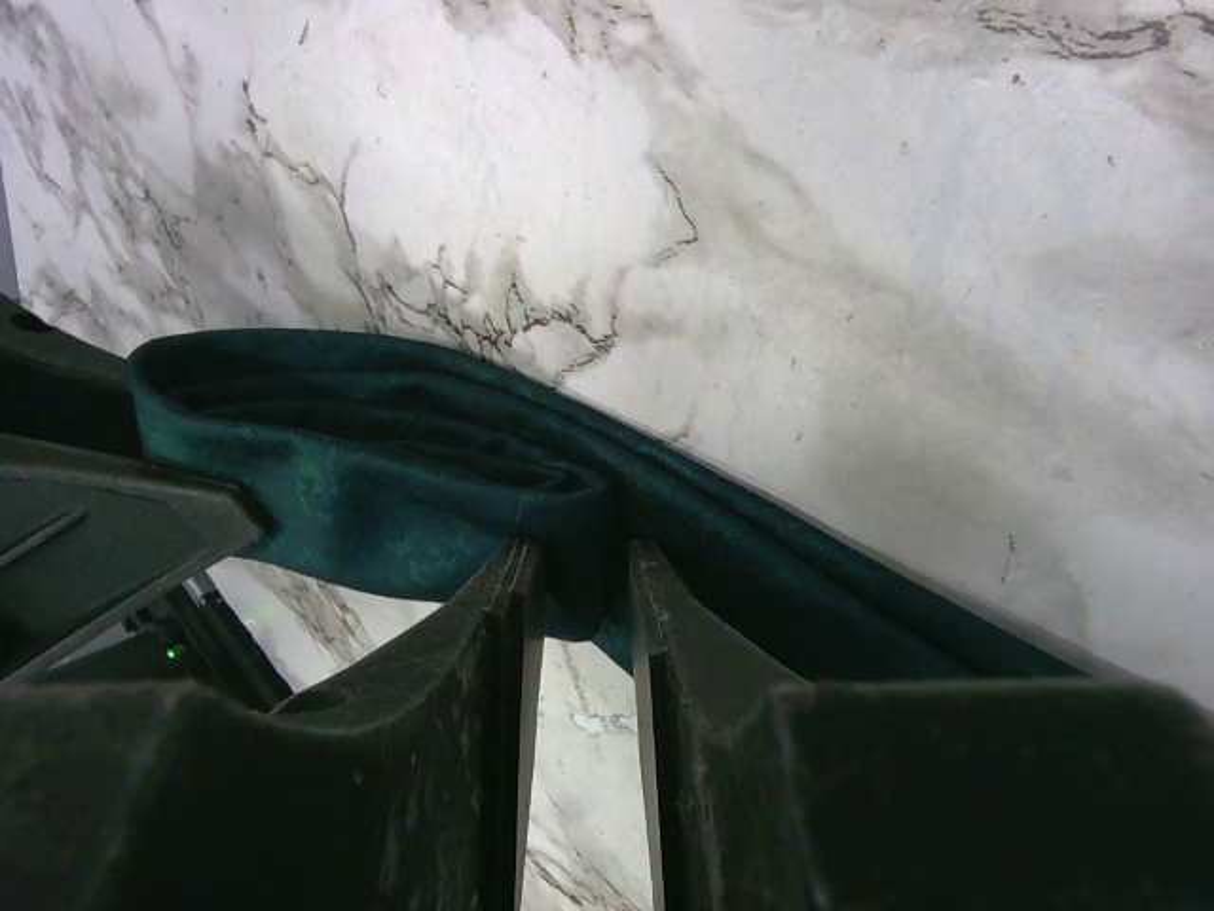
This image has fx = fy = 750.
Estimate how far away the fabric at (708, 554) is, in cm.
13.9
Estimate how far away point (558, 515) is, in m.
0.139
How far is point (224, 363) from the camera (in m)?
0.170
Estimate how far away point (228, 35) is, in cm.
20.8
